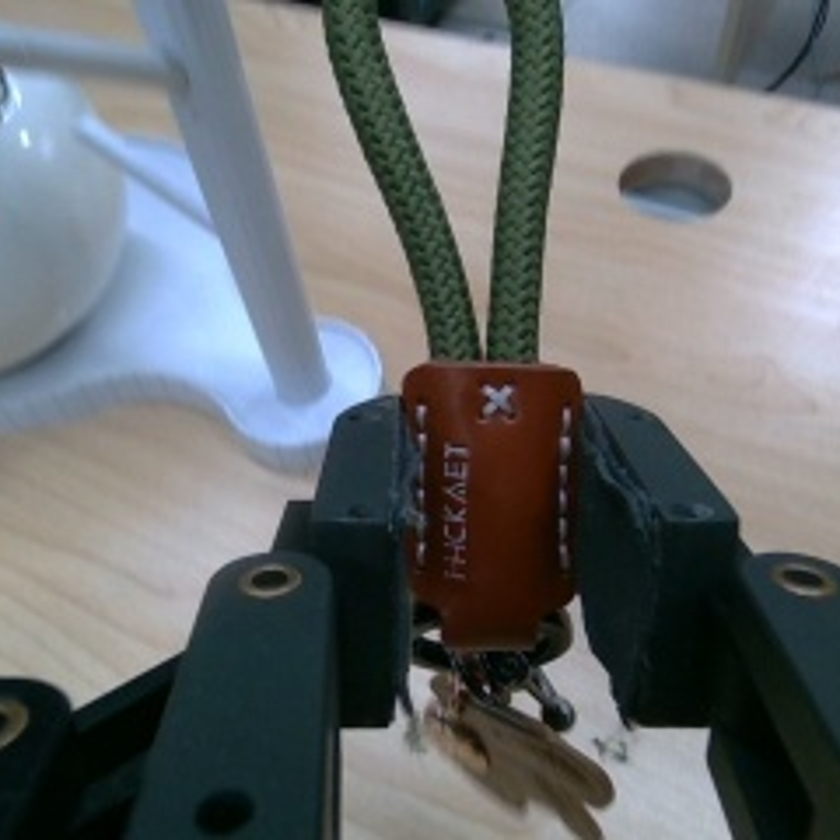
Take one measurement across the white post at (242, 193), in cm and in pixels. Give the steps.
True size ≈ 1.8 cm
Edge pixels: (211, 205), (273, 183)
Size in pixels = √((273 − 211)² + (205 − 183)²) = 66 px
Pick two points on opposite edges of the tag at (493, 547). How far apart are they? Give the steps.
True size ≈ 3.5 cm
Edge pixels: (493, 365), (493, 649)
Size in pixels = 649 − 365 = 284 px
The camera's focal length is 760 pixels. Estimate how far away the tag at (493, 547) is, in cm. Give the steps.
Depth = focal length × true size / size in pixels = 760 × 3.5 / 284 = 9.4 cm
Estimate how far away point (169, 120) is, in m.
0.408
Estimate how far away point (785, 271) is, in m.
0.305
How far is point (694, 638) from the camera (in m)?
0.077
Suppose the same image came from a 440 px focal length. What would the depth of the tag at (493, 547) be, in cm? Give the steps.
Depth = focal length × true size / size in pixels = 440 × 3.5 / 284 = 5.4 cm
